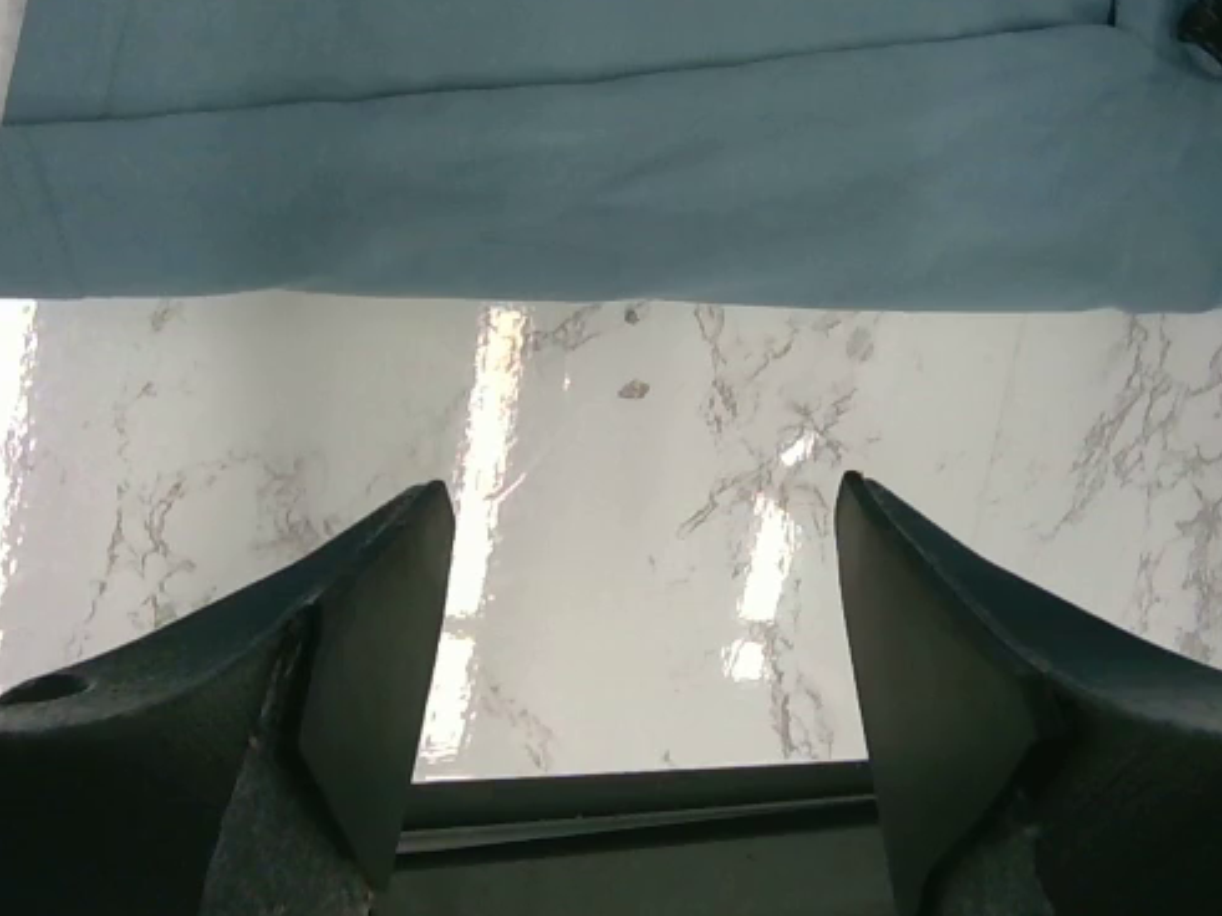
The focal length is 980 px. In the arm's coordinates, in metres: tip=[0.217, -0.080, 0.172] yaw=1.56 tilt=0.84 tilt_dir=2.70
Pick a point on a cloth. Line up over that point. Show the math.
Cloth: at (710, 43)
Going straight down, the gripper lands at: (413, 381)
Offset right in the picture ≈ 0.099 m
Offset up in the picture ≈ 0.107 m
Picture right, in the arm's axes = (cos(yaw), sin(yaw)) = (cos(1.56), sin(1.56)) = (0.011, 1.000)
Picture up, in the arm's axes = (-sin(yaw), cos(yaw)) = (-1.000, 0.011)
Move = offset right × picture right + offset up × picture up = 0.099 × (0.011, 1.000) + 0.107 × (-1.000, 0.011) = (-0.106, 0.100) m
New position = tip + move = (0.217, -0.080) + (-0.106, 0.100) = (0.111, 0.020) m
Length of the move = √((-0.106)² + 0.100²) = 0.146 m
Lined up before moving (within 0.02 m)? 0.146 ≥ 0.02, so no
